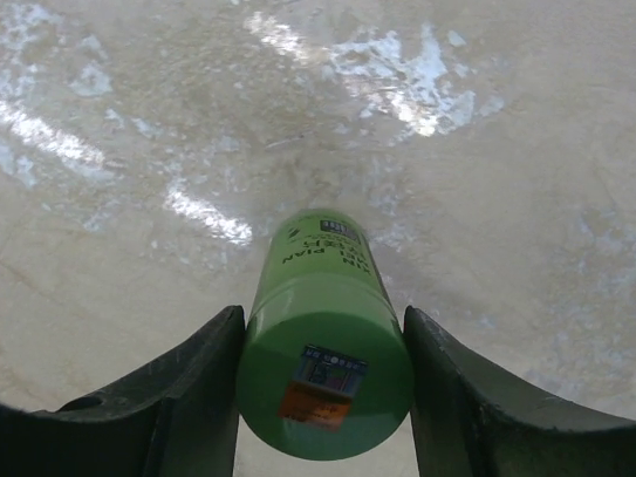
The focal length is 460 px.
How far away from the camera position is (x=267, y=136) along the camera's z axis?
0.681 feet

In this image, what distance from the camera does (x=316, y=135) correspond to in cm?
20.8

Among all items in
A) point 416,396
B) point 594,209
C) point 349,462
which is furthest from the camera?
point 349,462

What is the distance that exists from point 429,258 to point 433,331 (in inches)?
4.30

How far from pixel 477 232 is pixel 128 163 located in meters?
0.166

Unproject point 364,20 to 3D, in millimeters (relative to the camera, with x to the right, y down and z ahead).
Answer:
(20, -90, 194)

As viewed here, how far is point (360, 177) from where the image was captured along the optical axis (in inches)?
8.40

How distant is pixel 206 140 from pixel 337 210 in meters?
0.067

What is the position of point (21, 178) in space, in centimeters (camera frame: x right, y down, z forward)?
(-13.3, -2.7, 21.1)

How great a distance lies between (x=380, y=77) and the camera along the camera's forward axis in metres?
0.201

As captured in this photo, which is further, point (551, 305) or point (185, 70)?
point (551, 305)

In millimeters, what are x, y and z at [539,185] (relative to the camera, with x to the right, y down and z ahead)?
(105, -25, 216)

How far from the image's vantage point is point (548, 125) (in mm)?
208

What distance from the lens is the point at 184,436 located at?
7.9 centimetres

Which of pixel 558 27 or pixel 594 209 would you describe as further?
pixel 594 209

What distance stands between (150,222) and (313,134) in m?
0.086

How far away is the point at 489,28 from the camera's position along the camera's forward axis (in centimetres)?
19.6

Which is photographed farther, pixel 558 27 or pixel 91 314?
pixel 91 314

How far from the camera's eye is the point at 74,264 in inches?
8.80

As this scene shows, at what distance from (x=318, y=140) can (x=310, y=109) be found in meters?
0.013

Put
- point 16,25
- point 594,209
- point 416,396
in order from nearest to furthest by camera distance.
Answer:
point 416,396 < point 16,25 < point 594,209

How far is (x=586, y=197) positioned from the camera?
218mm

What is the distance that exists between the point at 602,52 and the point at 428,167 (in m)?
0.089
